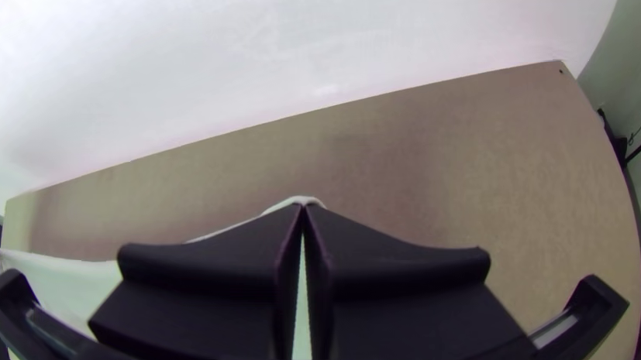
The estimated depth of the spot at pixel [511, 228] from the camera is 17.2 cm.
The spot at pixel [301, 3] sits 17.1 cm from the camera.
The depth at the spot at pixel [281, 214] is 8.8 cm.
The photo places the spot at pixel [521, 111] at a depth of 20.2 cm.
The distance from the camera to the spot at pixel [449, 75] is 23.3 cm.
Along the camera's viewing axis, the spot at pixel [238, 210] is 21.9 cm out.
